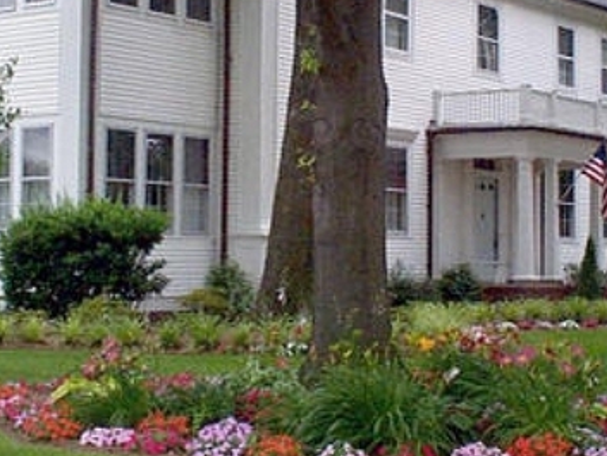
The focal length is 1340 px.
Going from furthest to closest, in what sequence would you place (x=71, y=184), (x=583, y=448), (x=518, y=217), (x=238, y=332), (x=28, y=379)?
(x=518, y=217) > (x=71, y=184) > (x=238, y=332) > (x=28, y=379) > (x=583, y=448)

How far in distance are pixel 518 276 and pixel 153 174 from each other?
9038 mm

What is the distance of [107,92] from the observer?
2228cm

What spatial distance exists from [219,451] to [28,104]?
14.4 meters

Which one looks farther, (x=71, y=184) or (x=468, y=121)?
(x=468, y=121)

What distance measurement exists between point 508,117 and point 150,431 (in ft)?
64.8

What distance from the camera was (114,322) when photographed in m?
18.0

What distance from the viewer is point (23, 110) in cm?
2243

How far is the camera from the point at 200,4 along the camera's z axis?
944 inches

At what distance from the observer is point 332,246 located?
10.7m

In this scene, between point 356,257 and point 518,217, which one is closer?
point 356,257

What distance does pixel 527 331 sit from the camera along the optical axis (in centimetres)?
2053

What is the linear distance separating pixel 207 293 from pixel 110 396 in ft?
40.0

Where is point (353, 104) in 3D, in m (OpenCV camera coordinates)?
(0.40, -0.99, 10.71)

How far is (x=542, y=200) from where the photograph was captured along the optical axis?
3118 centimetres

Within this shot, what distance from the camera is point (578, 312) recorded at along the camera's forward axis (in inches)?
885

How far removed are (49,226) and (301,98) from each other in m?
4.25

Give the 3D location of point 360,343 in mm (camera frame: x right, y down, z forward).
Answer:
(448, 907, 10602)

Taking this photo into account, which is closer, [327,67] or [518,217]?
[327,67]

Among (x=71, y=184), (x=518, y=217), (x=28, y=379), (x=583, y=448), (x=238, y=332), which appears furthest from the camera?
(x=518, y=217)

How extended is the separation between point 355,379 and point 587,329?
40.5ft

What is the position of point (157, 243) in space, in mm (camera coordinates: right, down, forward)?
(-2306, 241, 21381)

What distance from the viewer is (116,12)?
22.4 m
